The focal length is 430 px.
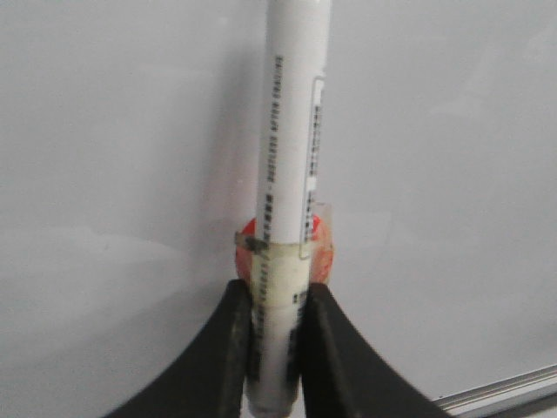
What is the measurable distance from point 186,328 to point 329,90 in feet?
0.32

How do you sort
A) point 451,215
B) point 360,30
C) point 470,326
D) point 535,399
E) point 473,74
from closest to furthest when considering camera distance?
point 360,30 → point 473,74 → point 451,215 → point 470,326 → point 535,399

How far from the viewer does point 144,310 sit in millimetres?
147

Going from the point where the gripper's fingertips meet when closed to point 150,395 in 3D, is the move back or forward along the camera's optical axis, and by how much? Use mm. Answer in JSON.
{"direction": "back", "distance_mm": 51}

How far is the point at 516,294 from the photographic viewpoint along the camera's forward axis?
22.0 centimetres

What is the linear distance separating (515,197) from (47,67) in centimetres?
18.7

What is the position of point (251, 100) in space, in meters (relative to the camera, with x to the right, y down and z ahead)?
(-0.009, -0.028, 0.133)

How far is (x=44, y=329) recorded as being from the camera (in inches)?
5.40

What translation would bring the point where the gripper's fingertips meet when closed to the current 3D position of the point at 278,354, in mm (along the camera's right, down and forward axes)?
(0, 8, -9)

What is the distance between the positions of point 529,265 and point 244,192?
157 mm

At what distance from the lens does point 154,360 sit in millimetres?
156

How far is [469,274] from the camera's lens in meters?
0.20

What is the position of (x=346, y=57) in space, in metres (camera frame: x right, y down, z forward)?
(0.022, -0.043, 0.139)

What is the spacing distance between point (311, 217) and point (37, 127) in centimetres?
7.6

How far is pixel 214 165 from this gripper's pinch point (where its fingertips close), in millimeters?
50

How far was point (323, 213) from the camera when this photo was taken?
15.4cm

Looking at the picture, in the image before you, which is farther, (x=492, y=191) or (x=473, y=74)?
(x=492, y=191)

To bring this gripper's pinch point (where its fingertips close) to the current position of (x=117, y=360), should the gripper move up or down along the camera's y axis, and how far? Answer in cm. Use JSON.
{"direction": "down", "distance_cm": 2.6}

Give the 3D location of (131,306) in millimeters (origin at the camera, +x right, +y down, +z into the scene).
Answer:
(-49, 39, 145)

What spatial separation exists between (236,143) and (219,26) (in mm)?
35

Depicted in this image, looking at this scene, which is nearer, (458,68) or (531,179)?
(458,68)

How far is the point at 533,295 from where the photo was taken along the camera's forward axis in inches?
8.89

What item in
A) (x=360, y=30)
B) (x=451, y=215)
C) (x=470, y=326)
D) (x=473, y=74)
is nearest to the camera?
(x=360, y=30)

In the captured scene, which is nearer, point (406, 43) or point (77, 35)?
point (77, 35)

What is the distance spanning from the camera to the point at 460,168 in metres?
0.17

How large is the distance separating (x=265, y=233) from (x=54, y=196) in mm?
63

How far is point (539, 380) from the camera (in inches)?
10.13
